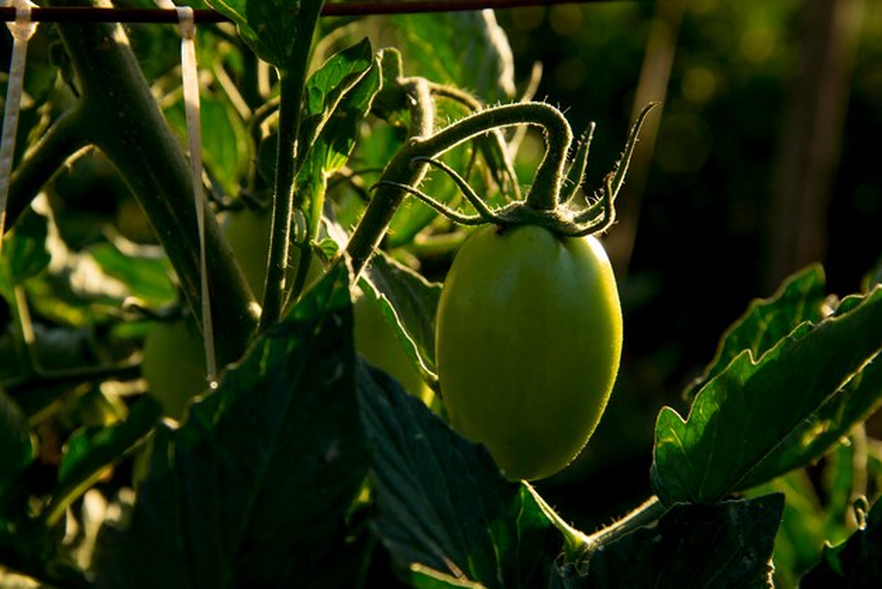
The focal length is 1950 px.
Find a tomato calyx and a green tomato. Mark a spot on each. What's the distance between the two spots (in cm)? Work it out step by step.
Tomato calyx: pixel (541, 196), depth ≈ 54.2 cm
Green tomato: pixel (529, 344), depth ≈ 52.1 cm
Offset across the image ≈ 4.1 cm
Depth offset = 54.2 − 52.1 = 2.1 cm
Straight-line distance = √(offset across the image² + depth offset²) = √(4.1² + 2.1²) = 4.6 cm
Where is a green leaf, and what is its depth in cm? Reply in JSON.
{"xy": [336, 131], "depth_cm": 54.2}
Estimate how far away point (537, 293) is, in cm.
52.1
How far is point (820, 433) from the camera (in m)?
0.587
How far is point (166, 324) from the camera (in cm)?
67.7
